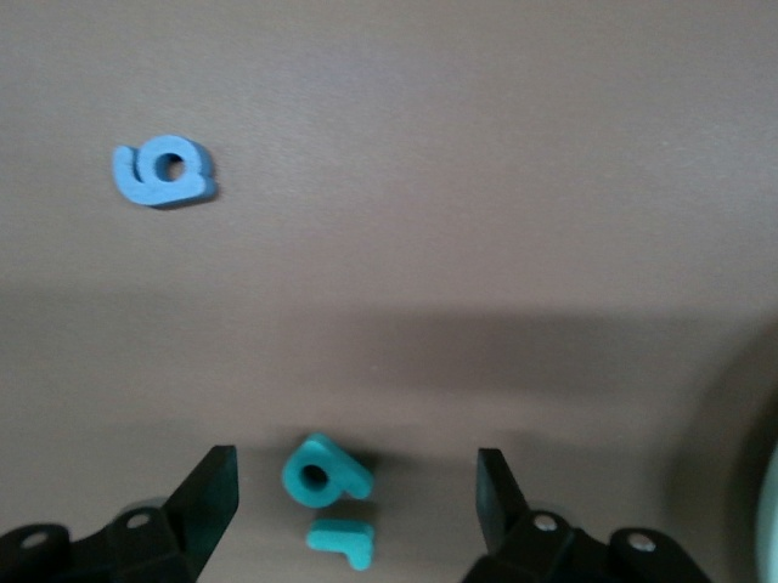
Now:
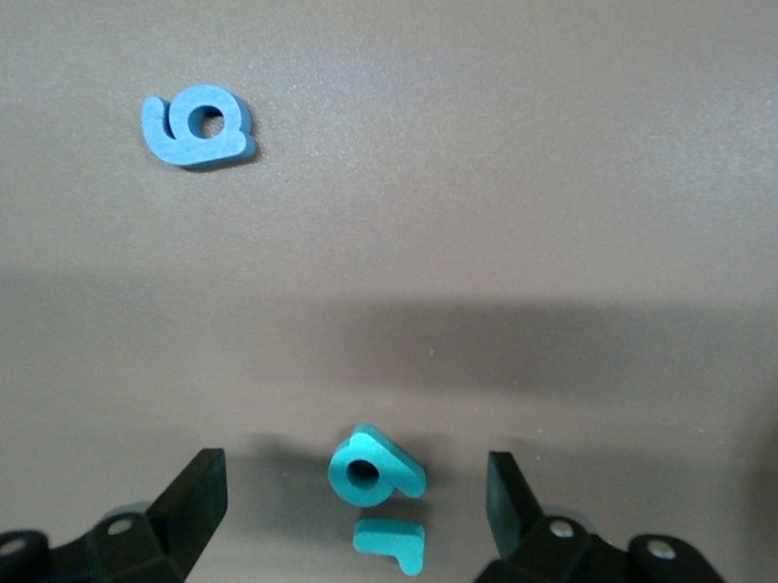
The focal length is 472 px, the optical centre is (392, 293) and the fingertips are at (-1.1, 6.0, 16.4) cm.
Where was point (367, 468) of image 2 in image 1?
[318, 473]
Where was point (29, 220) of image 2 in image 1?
[16, 253]
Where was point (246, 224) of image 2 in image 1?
[208, 255]
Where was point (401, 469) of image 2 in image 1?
[349, 473]
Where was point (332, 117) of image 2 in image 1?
[282, 160]
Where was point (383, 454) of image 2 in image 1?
[332, 460]
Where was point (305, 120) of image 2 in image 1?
[259, 163]
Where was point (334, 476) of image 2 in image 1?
[288, 480]
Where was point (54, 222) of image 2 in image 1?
[38, 255]
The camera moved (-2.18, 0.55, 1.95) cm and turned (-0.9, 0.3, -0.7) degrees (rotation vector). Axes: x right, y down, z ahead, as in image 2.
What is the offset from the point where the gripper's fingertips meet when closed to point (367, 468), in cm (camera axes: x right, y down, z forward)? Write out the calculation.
Match in image 1: (318, 473)
Lens distortion: small
Without the rotation = (318, 473) rotated by (0.9, -0.3, 0.7) degrees = (314, 464)
Shift in x = 314 − 367 = -53 px
Pixels from centre = 314 − 392 = -78 px
Depth = (focal length × move right − pixels from centre × move ahead) / shift = (472 × (-2.18) − (-78) × 1.95) / (-53) = (-1028.96 − (-152.1)) / (-53) = -876.86 / (-53) = 16.5 cm
Right of the camera = (x − centre x) × depth / focal length = (367 − 392) × 16.5 / 472 = -0.9 cm
Down from the camera = (y − centre y) × depth / focal length = (468 − 293) × 16.5 / 472 = 6.1 cm
Offset = (right, down, depth) − fingertips = (-0.9, 6.1, 16.5) − (-1.1, 6.0, 16.4) = (0.2, 0.1, 0.1) cm
Would the fingertips close on that exact spot? yes
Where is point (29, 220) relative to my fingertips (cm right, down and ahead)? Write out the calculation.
Match in image 1: (16, 253)
Lens distortion: small
Without the rotation = (16, 253) rotated by (0.9, -0.3, 0.7) degrees = (12, 241)
Shift in y = 241 − 220 = 21 px
Pixels from centre = 241 − 293 = -52 px
Depth = (focal length × move down − pixels from centre × move ahead) / shift = (472 × 0.55 − (-52) × 1.95) / 21 = (259.6 − (-101.4)) / 21 = 361 / 21 = 17.2 cm
Right of the camera ≈ -13.4 cm
Down from the camera ≈ -2.7 cm
Offset = (right, down, depth) − fingertips = (-13.4, -2.7, 17.2) − (-1.1, 6.0, 16.4) = (-12.3, -8.7, 0.8) cm
Would the fingertips close on that exact spot? no
